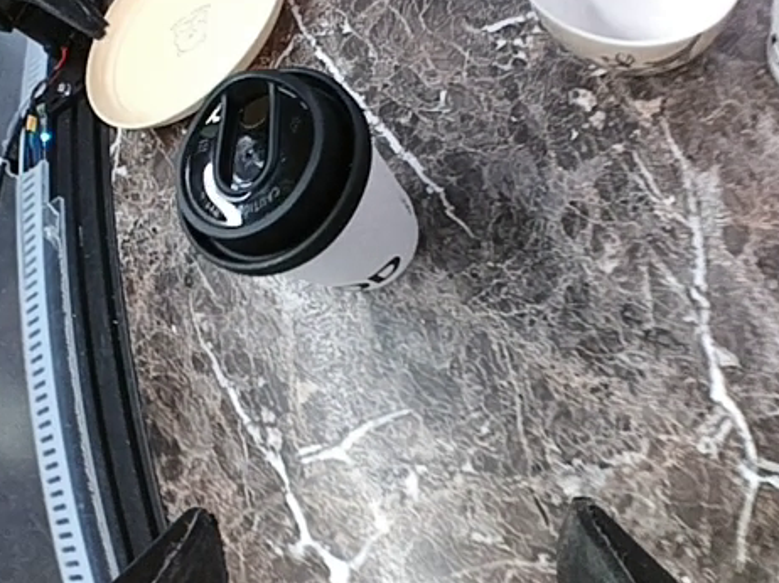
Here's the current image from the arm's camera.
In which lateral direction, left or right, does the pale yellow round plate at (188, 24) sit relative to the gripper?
left
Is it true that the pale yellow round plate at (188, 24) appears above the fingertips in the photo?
Yes
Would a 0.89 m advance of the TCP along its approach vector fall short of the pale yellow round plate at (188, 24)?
No
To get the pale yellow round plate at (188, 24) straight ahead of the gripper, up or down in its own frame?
Up
